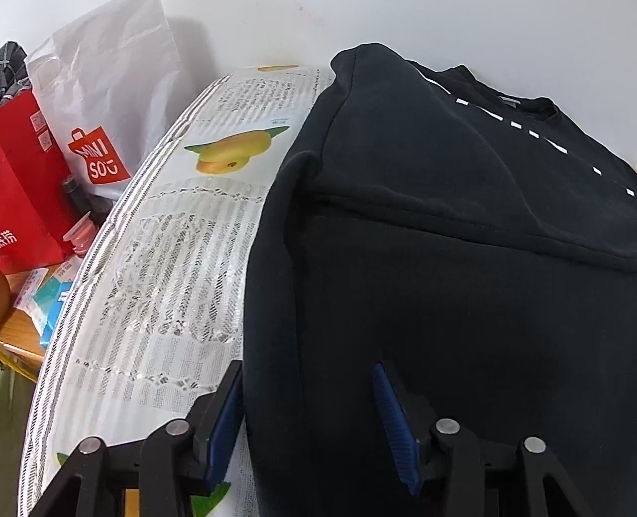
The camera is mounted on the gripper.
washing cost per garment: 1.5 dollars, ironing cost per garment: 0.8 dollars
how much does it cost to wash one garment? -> washing one garment costs 1.5 dollars.
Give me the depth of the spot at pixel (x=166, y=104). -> About 34.0cm from the camera.
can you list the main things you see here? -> black garment, printed cloth, white bag, red bag, gripper fingers
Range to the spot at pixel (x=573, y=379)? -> I'd say 11.0cm.
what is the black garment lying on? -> it's lying on the white cloth with fruit and text printed on it.
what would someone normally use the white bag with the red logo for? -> it's normally used for carrying things bought at a shop.
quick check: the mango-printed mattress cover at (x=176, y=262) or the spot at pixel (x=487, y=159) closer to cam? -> The mango-printed mattress cover at (x=176, y=262) is closest.
